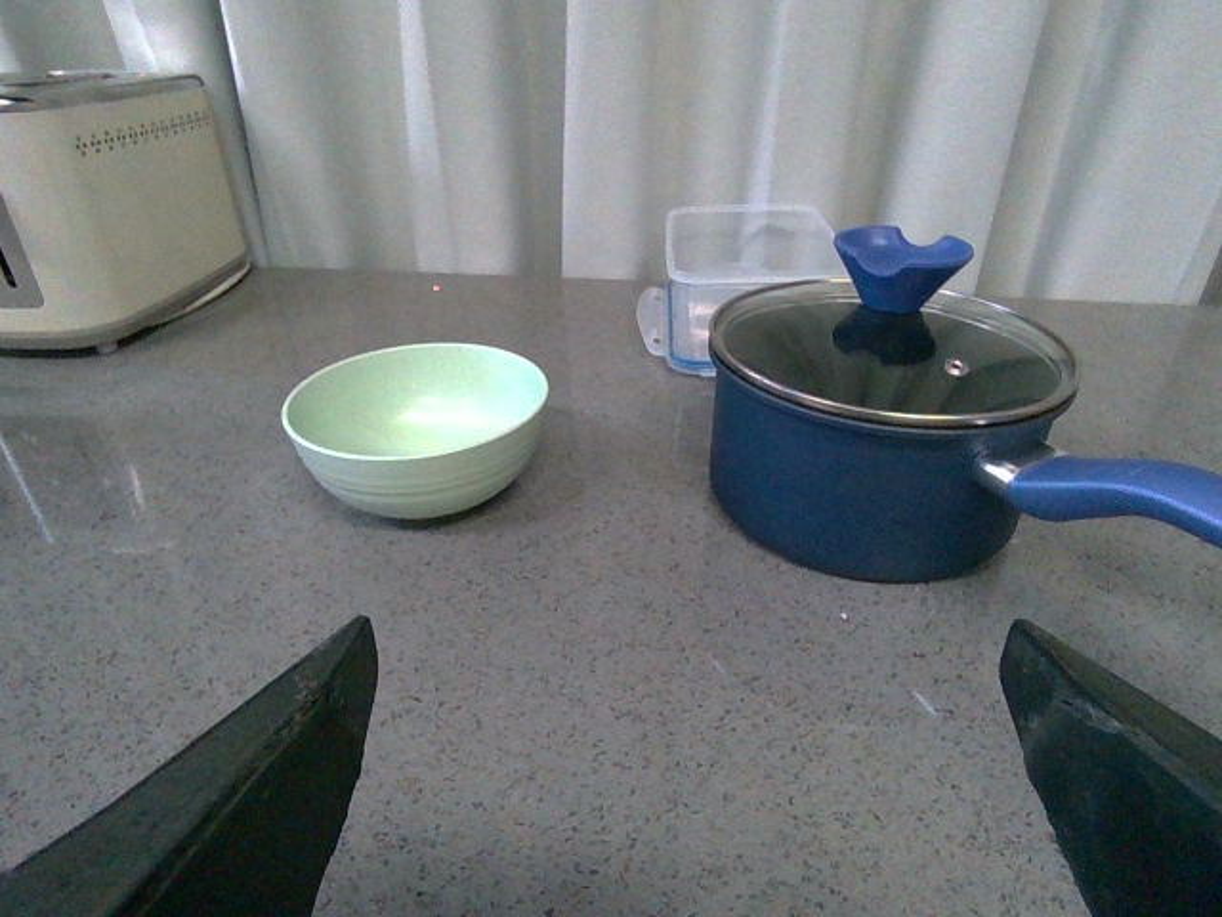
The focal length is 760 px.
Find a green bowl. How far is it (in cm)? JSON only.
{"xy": [415, 428], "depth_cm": 44.2}
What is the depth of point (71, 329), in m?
0.56
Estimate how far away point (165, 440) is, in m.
0.47
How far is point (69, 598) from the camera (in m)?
0.34
